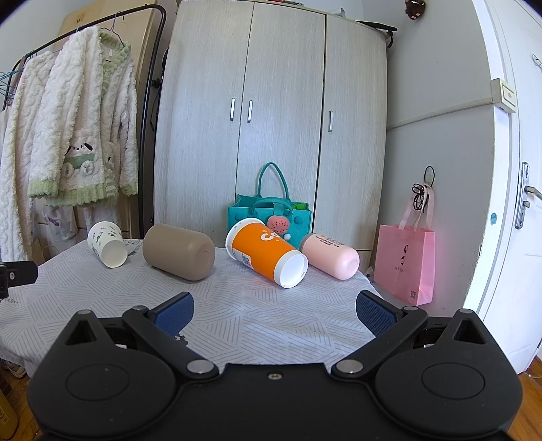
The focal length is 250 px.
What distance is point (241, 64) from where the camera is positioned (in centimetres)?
89.8

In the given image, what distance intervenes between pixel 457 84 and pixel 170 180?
1.195m

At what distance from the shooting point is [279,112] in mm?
987

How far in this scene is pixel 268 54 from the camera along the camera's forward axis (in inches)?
35.55

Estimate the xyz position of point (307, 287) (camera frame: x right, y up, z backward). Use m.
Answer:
(0.053, -0.081, -0.398)

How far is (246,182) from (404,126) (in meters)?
0.785

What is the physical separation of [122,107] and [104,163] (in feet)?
0.810

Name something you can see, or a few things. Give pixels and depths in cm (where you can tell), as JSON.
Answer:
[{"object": "pink bag", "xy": [405, 263], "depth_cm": 85.6}, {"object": "pink cup", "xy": [330, 256], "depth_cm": 42.8}, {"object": "tan cup", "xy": [179, 251], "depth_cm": 35.7}, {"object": "white door", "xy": [514, 277]}, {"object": "grey wardrobe", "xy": [271, 119], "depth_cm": 99.0}, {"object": "teal bag", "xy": [269, 212], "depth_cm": 88.0}]

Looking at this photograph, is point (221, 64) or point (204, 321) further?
point (221, 64)

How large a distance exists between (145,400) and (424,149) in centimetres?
111.0

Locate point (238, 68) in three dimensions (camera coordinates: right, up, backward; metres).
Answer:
(-0.152, 0.723, -0.901)

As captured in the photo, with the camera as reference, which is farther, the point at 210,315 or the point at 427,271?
the point at 427,271

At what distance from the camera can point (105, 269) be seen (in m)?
0.363

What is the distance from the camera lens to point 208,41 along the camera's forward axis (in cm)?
83.5

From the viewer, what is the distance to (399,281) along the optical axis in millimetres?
871

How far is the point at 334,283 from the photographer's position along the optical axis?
419 millimetres

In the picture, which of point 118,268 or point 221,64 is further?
point 221,64

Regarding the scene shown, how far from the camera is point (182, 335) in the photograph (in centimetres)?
24.6
